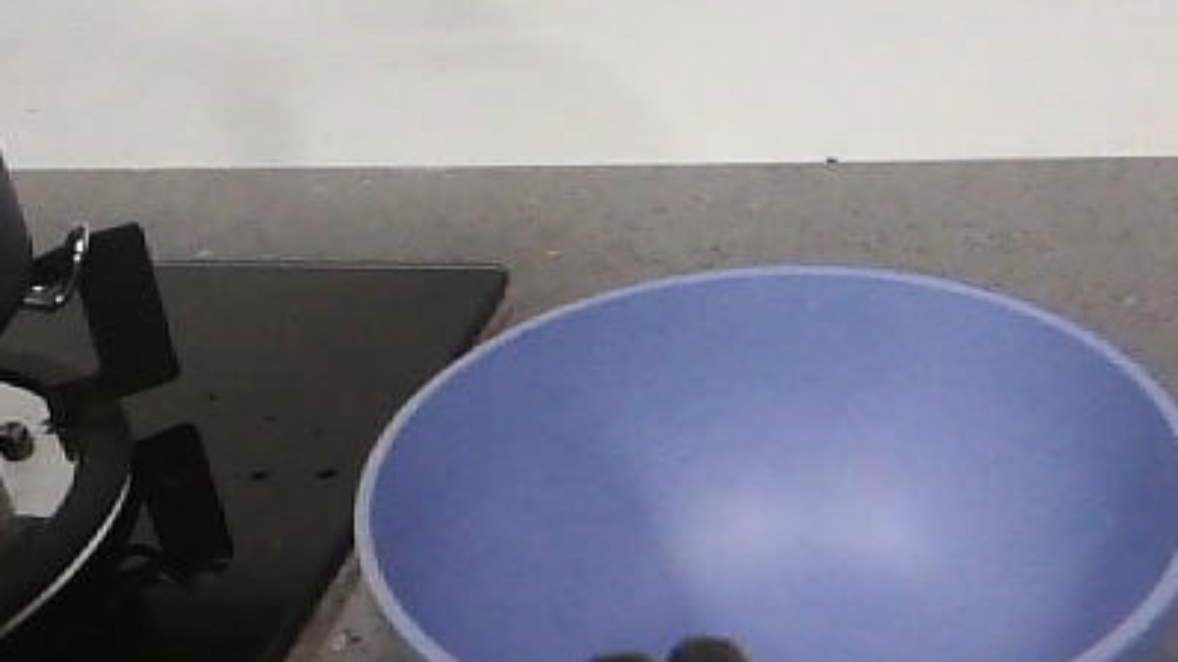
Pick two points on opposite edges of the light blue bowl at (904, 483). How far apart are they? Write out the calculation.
Physical size ≈ 13.8 cm
Edges: (367, 468), (1163, 627)
Apparent size = √((1163 − 367)² + (627 − 468)²) = 812 px
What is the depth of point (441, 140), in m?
0.602
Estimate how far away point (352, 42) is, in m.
0.586
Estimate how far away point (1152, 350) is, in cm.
41.9
